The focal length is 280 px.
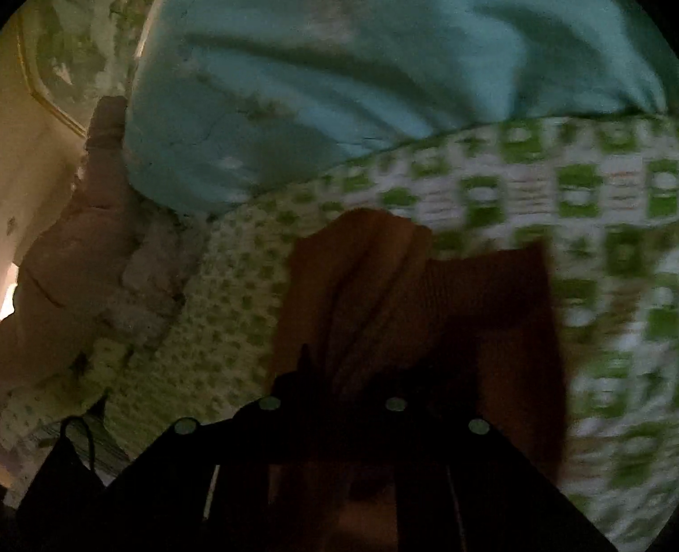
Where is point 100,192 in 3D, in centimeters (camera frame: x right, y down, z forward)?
(-63.5, -22.8, 50.2)

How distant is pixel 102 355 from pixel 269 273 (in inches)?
26.04

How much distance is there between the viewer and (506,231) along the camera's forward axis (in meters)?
0.194

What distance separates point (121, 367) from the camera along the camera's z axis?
60.5 centimetres

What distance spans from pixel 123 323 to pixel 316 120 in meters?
0.750

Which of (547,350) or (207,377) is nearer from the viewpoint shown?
(547,350)

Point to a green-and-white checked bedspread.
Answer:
[601, 200]

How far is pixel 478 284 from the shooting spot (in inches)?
6.34

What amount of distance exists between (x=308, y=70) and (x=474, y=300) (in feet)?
0.773

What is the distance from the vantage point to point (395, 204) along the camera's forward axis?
0.260 metres

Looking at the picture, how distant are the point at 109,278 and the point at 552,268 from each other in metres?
0.900

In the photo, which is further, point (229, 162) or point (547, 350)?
point (229, 162)

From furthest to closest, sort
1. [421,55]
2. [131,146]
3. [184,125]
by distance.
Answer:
[131,146] > [184,125] > [421,55]

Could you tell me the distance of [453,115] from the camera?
0.197 m

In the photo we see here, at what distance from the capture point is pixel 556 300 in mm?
144

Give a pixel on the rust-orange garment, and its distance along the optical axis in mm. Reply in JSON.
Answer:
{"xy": [466, 298], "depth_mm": 162}

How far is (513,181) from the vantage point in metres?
0.171

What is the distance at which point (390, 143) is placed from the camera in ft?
0.861

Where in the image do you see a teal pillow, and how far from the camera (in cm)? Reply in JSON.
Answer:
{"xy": [332, 75], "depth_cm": 20.1}

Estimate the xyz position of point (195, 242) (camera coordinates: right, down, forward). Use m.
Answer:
(-0.366, -0.088, 0.630)
